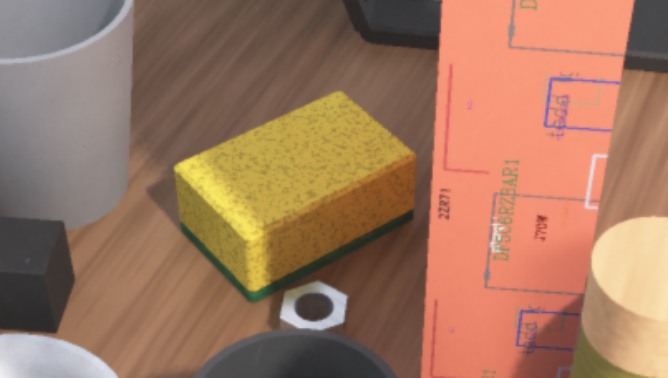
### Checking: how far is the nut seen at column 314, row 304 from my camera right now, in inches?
22.7 inches

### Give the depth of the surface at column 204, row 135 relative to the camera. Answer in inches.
26.3 inches

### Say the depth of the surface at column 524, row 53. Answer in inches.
15.3 inches

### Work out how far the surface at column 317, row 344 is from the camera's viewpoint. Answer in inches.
17.6 inches

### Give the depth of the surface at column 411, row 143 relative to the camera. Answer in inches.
26.1 inches

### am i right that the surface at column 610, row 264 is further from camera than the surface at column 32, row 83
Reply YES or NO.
NO

